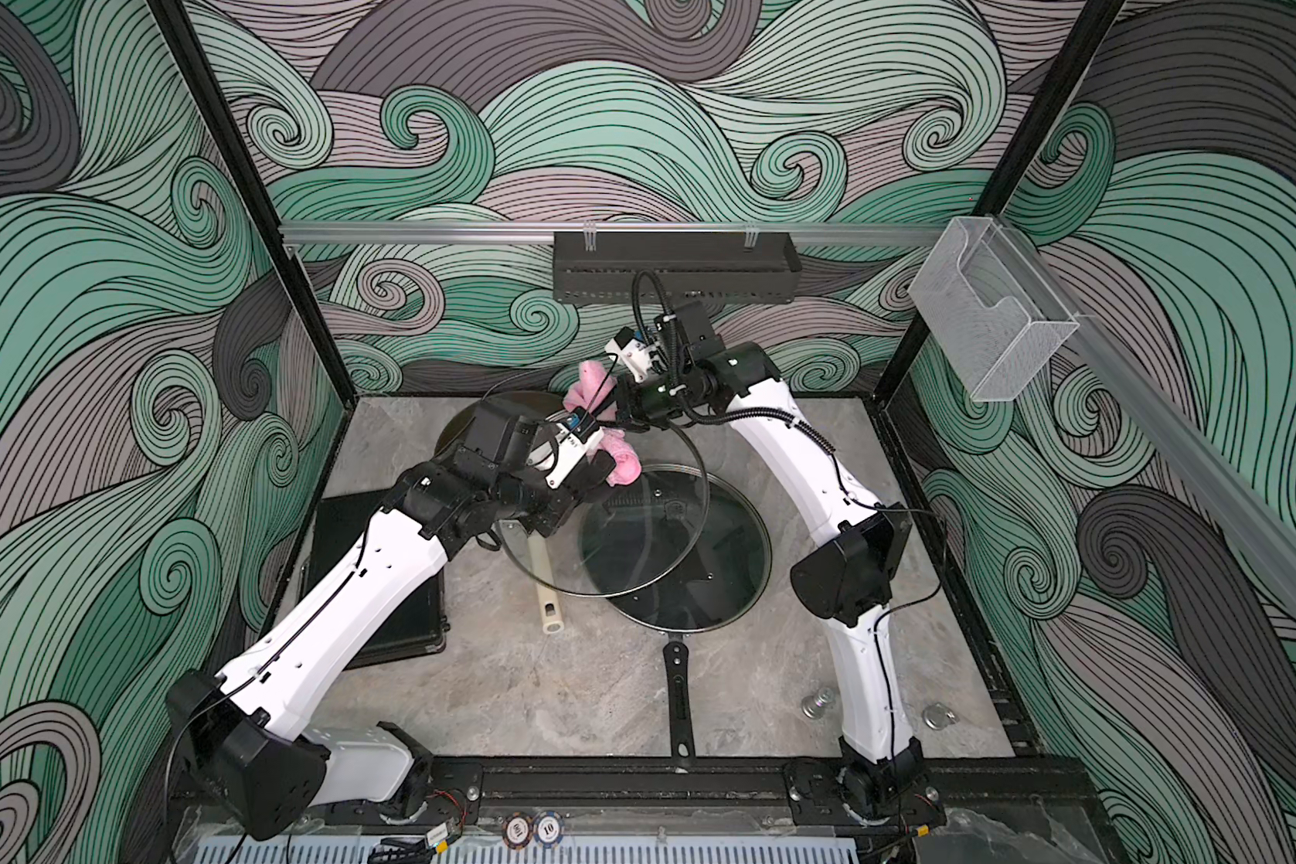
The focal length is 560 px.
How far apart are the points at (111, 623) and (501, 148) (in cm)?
83.0
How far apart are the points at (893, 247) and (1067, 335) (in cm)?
34.0
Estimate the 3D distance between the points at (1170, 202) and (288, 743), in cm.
105.1
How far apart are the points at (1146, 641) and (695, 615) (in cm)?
57.0
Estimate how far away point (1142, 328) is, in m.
0.69
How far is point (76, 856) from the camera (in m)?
0.62
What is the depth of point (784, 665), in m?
0.86
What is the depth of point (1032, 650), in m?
0.87
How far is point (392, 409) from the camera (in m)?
1.22
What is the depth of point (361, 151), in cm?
87.5
